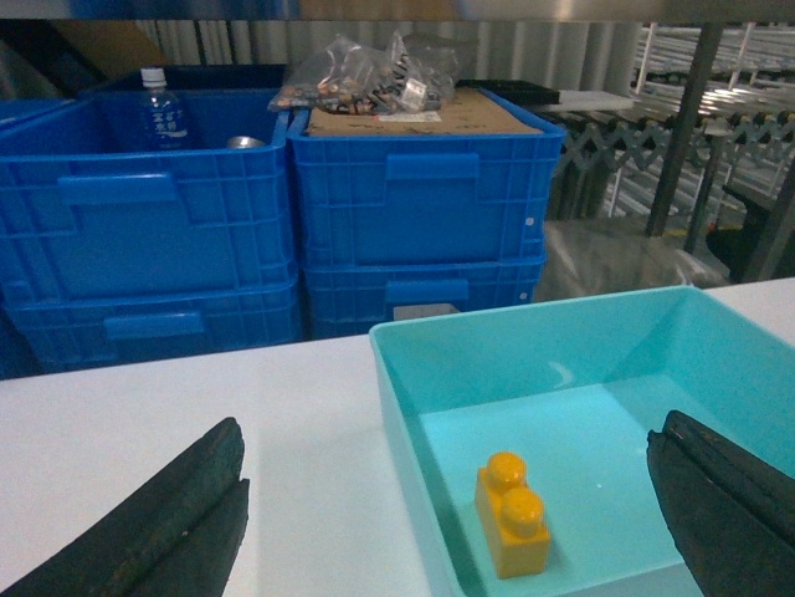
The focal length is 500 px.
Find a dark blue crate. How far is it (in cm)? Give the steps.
Location: (352, 299)
Endpoints: (309, 303), (533, 289)
Size in pixels = sqrt((533 - 309)^2 + (303 - 289)^2) = 224 px
Actual size: about 29.8 cm
Depth = focal length * actual size / size in pixels = 500 * 29.8 / 224 = 66.5 cm
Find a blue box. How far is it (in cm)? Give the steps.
Location: (435, 198)
Endpoints: (300, 194), (551, 170)
Size in pixels = sqrt((551 - 300)^2 + (194 - 170)^2) = 252 px
Actual size: about 29.9 cm
Depth = focal length * actual size / size in pixels = 500 * 29.9 / 252 = 59.3 cm
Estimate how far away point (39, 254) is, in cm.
51.4
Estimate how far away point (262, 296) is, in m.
0.580
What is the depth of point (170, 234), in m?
0.526
